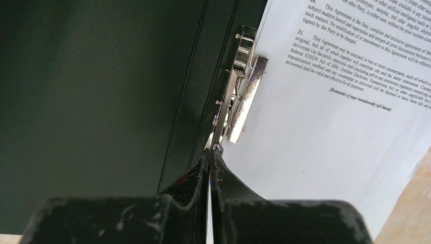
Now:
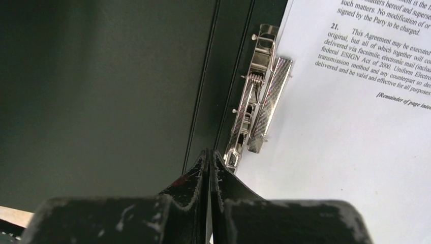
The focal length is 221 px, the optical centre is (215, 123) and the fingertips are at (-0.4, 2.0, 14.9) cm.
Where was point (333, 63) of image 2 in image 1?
[298, 62]
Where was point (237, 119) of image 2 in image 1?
[219, 111]
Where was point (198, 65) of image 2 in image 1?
[185, 58]
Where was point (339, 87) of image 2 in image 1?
[303, 83]
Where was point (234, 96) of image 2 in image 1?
[217, 89]
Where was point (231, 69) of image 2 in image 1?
[214, 63]
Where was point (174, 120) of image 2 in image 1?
[157, 112]
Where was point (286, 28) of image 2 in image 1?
[263, 31]
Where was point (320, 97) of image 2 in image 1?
[288, 91]
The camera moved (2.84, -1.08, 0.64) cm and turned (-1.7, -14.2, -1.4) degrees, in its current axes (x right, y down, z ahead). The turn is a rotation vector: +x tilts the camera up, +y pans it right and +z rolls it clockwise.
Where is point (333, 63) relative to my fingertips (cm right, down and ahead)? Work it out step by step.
Match in image 1: (298, 62)
Lens distortion: small
With the camera's turn undone = (298, 62) rotated by (1.7, 14.2, 1.4) degrees = (372, 49)
Disparity in x = 372 - 333 = 39 px
Pixels from centre = 372 - 215 = 157 px
Depth = (focal length * move right - pixels from centre * move ahead) / disparity = (221 * 2.84 - 157 * 0.64) / 39 = (627.64 - 100.48) / 39 = 527.16 / 39 = 13.5 cm
Right of the camera = (x - centre x) * depth / focal length = (333 - 215) * 13.5 / 221 = 7.2 cm
Down from the camera = (y - centre y) * depth / focal length = (63 - 123) * 13.5 / 221 = -3.7 cm
Offset = (right, down, depth) - fingertips = (7.2, -3.7, 13.5) - (-0.4, 2.0, 14.9) = (7.6, -5.7, -1.4) cm
Would the fingertips close on that exact spot? no
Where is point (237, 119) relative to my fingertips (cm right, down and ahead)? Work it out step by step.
Match in image 1: (219, 111)
Lens distortion: small
With the camera's turn undone = (219, 111) rotated by (1.7, 14.2, 1.4) degrees = (276, 105)
Disparity in x = 276 - 237 = 39 px
Pixels from centre = 276 - 215 = 61 px
Depth = (focal length * move right - pixels from centre * move ahead) / disparity = (221 * 2.84 - 61 * 0.64) / 39 = (627.64 - 39.04) / 39 = 588.6 / 39 = 15.1 cm
Right of the camera = (x - centre x) * depth / focal length = (237 - 215) * 15.1 / 221 = 1.5 cm
Down from the camera = (y - centre y) * depth / focal length = (119 - 123) * 15.1 / 221 = -0.3 cm
Offset = (right, down, depth) - fingertips = (1.5, -0.3, 15.1) - (-0.4, 2.0, 14.9) = (1.9, -2.3, 0.2) cm
Would the fingertips close on that exact spot? no
